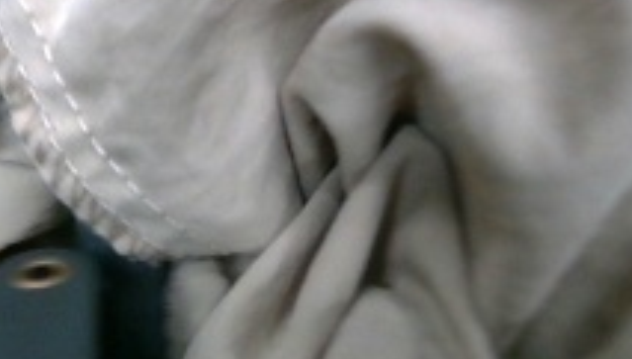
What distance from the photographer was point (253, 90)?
0.264 feet

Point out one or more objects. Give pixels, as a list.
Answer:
- beige cloth [241, 63]

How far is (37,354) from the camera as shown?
2.40 inches

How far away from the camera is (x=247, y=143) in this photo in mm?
82

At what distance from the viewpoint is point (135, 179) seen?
79 millimetres

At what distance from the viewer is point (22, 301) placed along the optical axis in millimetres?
67

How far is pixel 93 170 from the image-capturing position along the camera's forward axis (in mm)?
78
